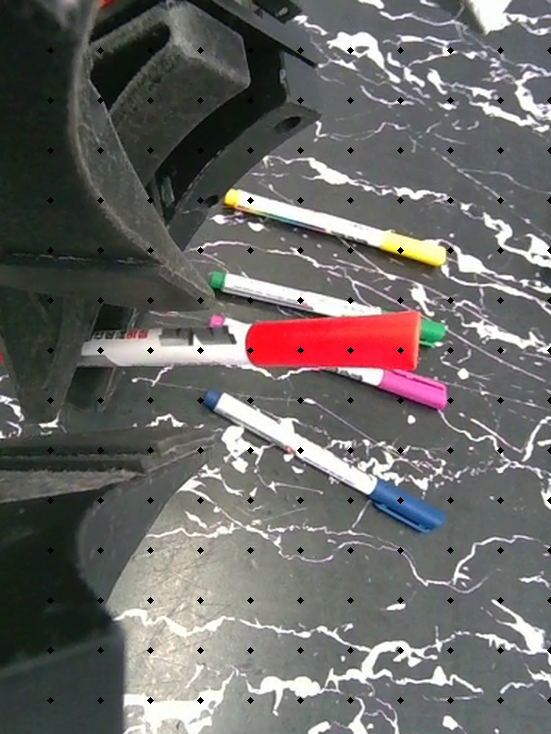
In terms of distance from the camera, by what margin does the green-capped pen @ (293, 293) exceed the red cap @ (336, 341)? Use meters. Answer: The green-capped pen @ (293, 293) is 0.200 meters farther back.
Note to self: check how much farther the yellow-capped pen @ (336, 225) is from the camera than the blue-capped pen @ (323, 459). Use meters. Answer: About 0.057 meters.
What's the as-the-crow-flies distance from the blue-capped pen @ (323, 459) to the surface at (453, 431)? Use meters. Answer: Straight line: 0.086 meters.
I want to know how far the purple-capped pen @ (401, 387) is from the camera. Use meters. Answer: Close to 0.318 meters.
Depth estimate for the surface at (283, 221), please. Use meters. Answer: Somewhere near 0.348 meters.
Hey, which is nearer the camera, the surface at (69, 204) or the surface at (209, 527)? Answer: the surface at (69, 204)
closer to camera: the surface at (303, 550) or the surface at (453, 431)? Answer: the surface at (303, 550)
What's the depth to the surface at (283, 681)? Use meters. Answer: The surface at (283, 681) sits about 0.256 meters away.
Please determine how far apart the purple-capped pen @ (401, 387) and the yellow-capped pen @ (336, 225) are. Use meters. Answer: Estimated: 0.107 meters.
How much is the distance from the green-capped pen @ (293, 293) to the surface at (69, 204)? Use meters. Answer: That's roughly 0.262 meters.
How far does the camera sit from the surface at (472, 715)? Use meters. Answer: I'd say 0.271 meters.
